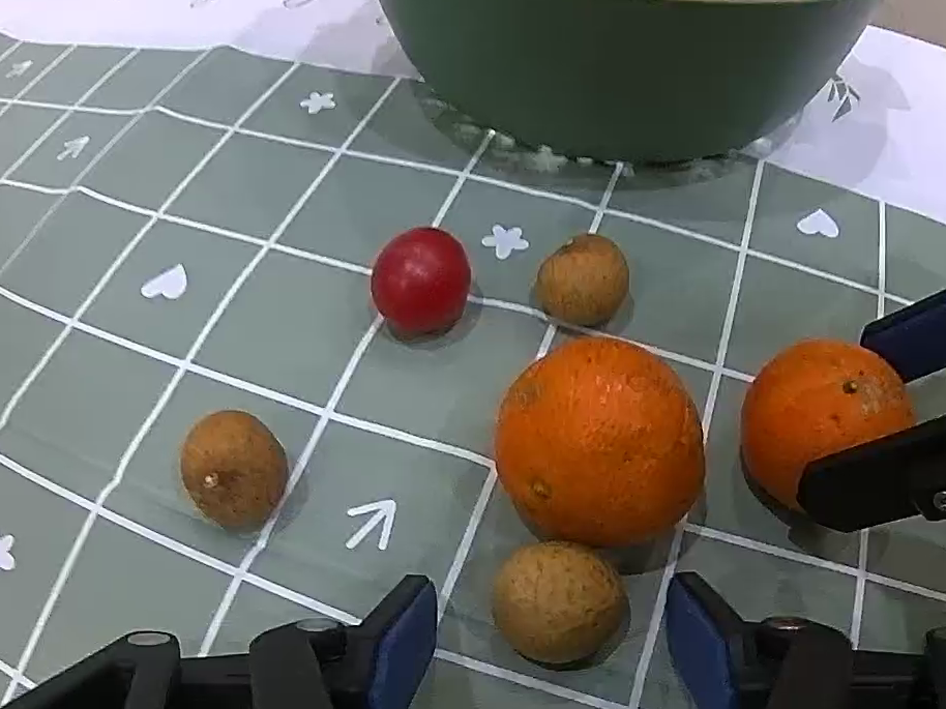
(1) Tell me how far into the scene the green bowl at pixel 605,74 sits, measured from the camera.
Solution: 7.7 inches
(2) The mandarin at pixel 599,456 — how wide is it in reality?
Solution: 1.7 inches
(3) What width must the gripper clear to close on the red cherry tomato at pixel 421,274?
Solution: 1.0 inches
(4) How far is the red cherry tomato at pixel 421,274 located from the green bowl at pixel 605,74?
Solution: 2.9 inches
